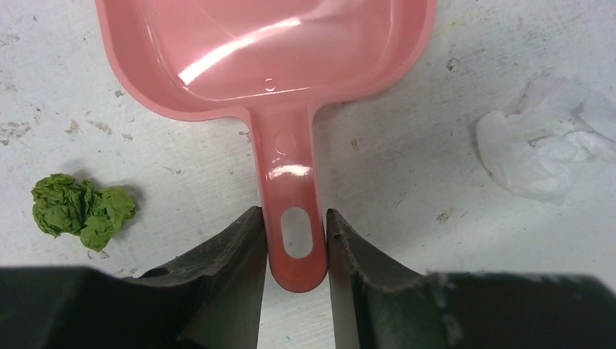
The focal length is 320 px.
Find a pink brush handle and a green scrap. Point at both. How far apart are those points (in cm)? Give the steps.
Pink brush handle: at (281, 123), depth: about 13.6 cm
Green scrap: at (88, 214), depth: about 17.0 cm
Gap in the image plane: about 11.7 cm
Depth gap = 17.0 - 13.6 = 3.4 cm
Straight-line distance = sqrt(gap in the image plane^2 + depth gap^2) = sqrt(11.7^2 + 3.4^2) = 12.2 cm
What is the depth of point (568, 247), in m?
0.18
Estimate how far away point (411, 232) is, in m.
0.18
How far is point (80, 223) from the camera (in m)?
0.17
